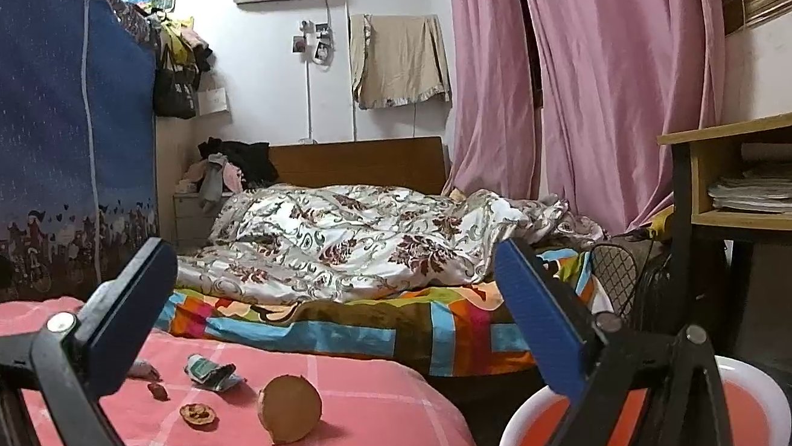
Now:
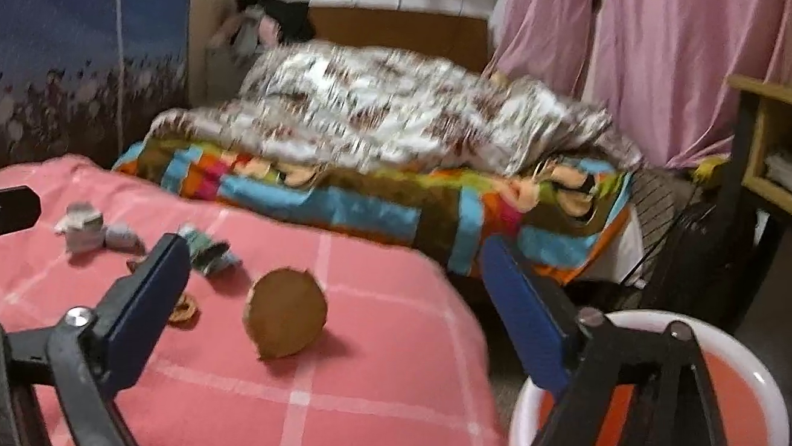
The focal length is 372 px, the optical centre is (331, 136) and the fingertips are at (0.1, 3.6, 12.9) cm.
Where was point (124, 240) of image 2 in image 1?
[141, 368]
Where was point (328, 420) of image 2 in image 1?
out of view
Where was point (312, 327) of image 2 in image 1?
[313, 418]
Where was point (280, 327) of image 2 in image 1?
[287, 419]
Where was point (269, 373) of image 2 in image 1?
out of view
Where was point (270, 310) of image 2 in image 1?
[278, 407]
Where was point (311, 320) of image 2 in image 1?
[311, 412]
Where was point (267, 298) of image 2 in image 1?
[274, 398]
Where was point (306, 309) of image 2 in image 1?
[306, 404]
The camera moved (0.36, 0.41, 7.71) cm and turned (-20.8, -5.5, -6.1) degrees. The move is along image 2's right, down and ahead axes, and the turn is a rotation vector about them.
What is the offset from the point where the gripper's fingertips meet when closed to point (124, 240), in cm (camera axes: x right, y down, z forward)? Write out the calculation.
Match in image 1: (141, 368)
Lens distortion: too large to triangulate
Estimated depth ~ 27.0 cm
Right of the camera ~ -17.5 cm
Down from the camera ~ 8.7 cm
Offset = (right, down, depth) - fingertips = (-17.5, 8.7, 27.0) - (0.1, 3.6, 12.9) = (-17.6, 5.1, 14.1) cm
Would the fingertips close on that exact spot? no
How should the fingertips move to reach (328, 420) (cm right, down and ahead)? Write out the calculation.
Match in image 1: out of view, so can't triangulate
Estimated depth ~ 14.4 cm
Right of the camera ~ -0.1 cm
Down from the camera ~ 14.0 cm
Offset = (right, down, depth) - fingertips = (-0.1, 14.0, 14.4) - (0.1, 3.6, 12.9) = (-0.2, 10.4, 1.5) cm
Would the fingertips close on that exact spot? no
